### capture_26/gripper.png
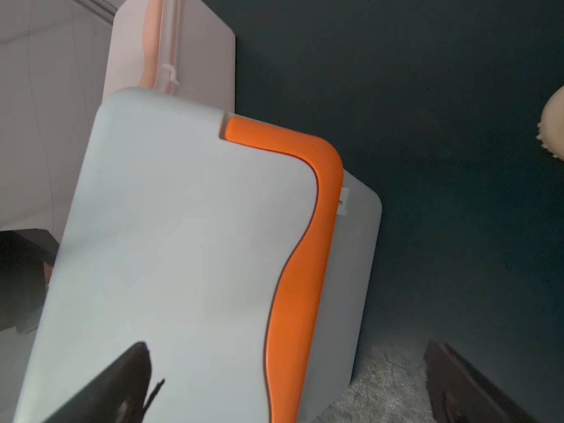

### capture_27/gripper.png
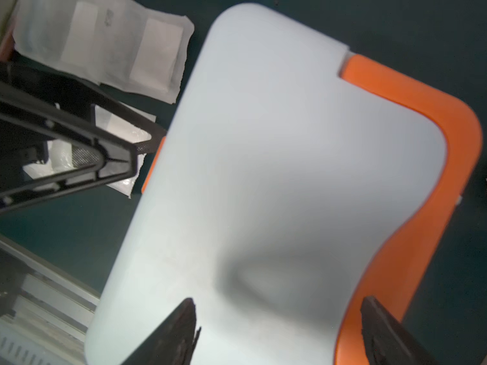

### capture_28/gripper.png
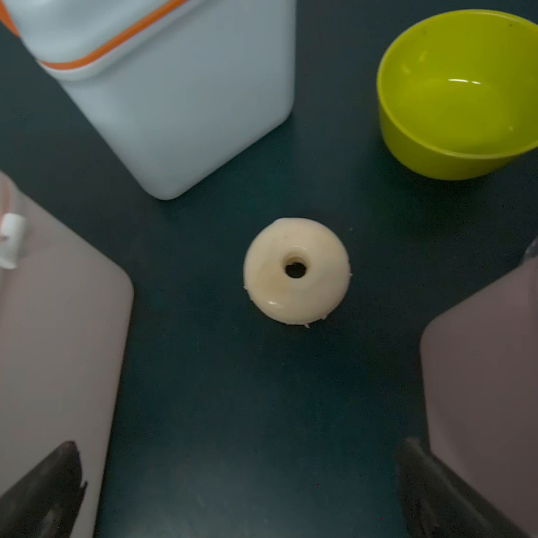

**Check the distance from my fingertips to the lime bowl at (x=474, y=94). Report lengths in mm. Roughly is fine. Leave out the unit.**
302

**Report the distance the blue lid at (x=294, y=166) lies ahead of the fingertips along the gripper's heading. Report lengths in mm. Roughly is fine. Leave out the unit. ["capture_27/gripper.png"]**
42

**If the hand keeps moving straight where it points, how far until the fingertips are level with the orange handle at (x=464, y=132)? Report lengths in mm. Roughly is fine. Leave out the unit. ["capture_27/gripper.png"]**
43

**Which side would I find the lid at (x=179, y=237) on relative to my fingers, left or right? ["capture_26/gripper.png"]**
left

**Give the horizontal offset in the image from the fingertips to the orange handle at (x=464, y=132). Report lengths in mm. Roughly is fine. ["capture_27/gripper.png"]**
right: 91

